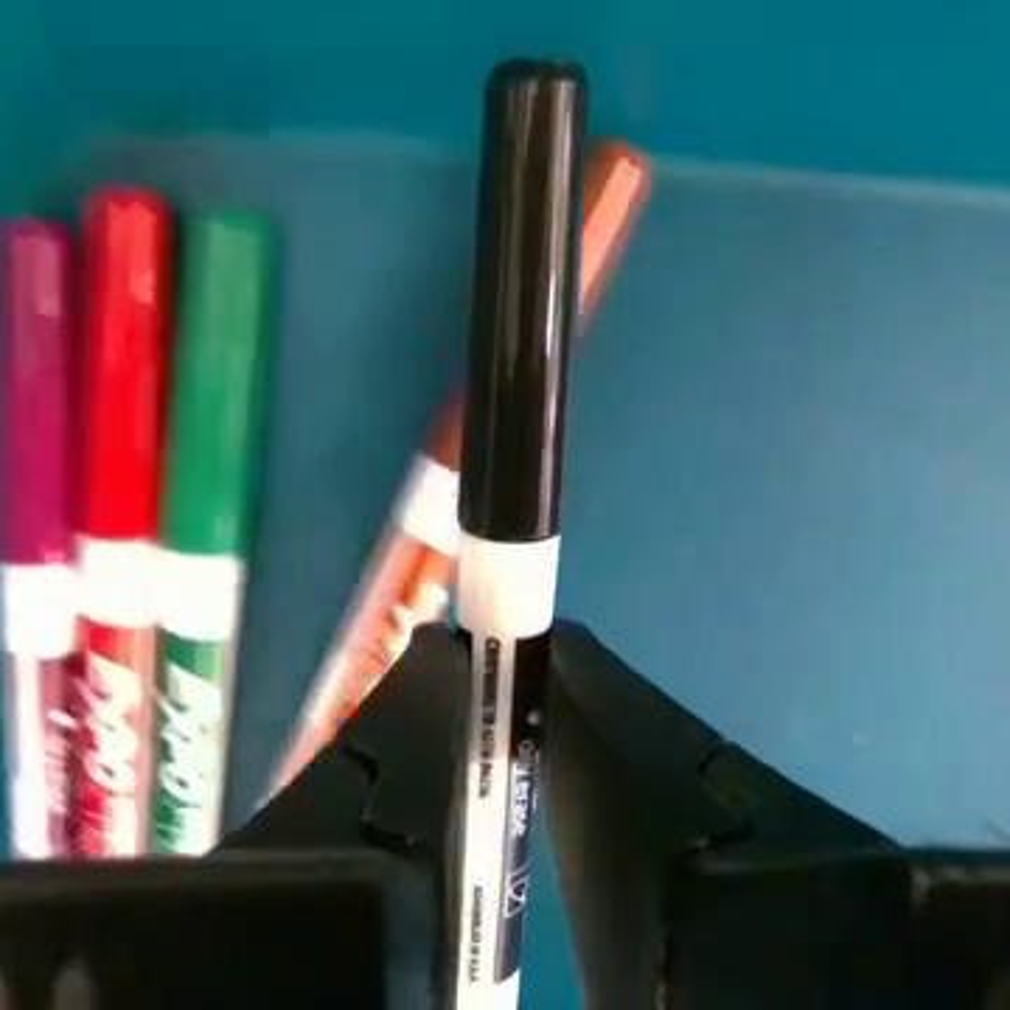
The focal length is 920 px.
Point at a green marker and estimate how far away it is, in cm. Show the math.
Pixel: (225, 270)
Edges: (162, 531), (249, 538)
Apparent size = sqrt((249 - 162)^2 + (538 - 531)^2) = 87 px
Actual size: about 1.2 cm
Depth = focal length * actual size / apparent size = 920 * 1.2 / 87 = 12.7 cm
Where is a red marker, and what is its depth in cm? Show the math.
Pixel: (127, 211)
Edges: (78, 522), (157, 524)
Apparent size = sqrt((157 - 78)^2 + (524 - 522)^2) = 79 px
Actual size: about 1.0 cm
Depth = focal length * actual size / apparent size = 920 * 1.0 / 79 = 11.6 cm
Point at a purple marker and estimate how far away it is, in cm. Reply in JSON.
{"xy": [32, 565], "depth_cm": 12.4}
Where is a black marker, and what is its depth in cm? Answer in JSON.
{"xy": [526, 251], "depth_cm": 8.7}
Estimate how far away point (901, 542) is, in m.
0.135
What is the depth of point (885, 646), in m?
0.139
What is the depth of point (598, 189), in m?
0.117
